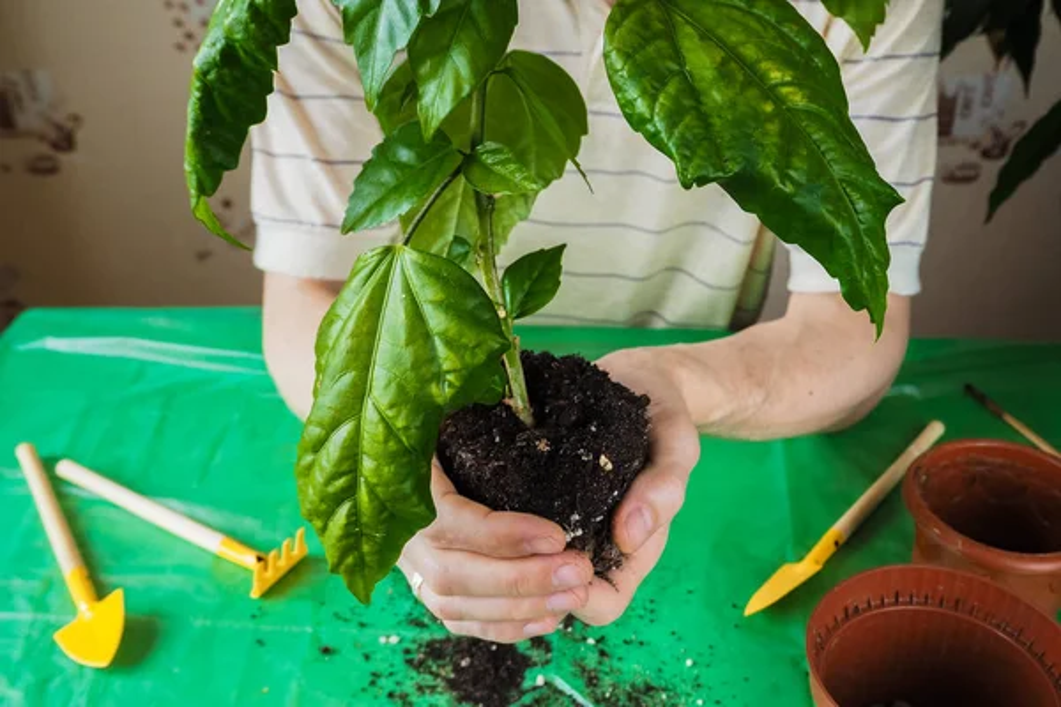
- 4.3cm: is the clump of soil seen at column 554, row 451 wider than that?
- yes
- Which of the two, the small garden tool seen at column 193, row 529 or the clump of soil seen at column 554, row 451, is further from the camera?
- the small garden tool
